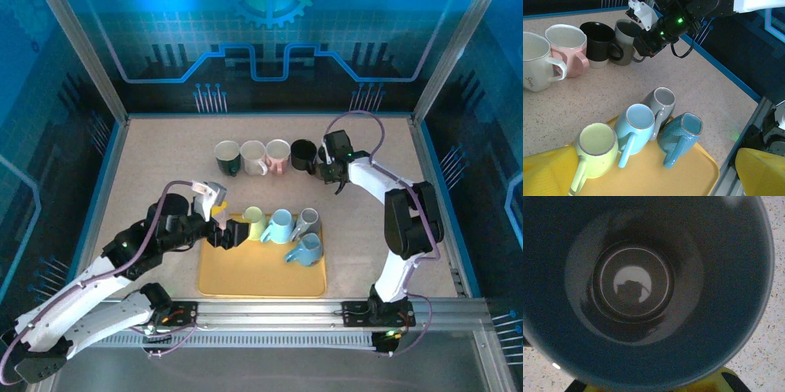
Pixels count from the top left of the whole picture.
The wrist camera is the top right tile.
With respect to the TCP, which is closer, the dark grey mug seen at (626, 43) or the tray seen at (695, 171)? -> tray
